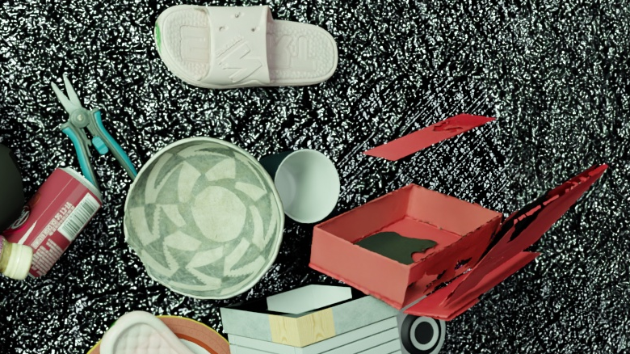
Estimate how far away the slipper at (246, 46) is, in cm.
87.7
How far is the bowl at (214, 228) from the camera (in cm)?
83.5
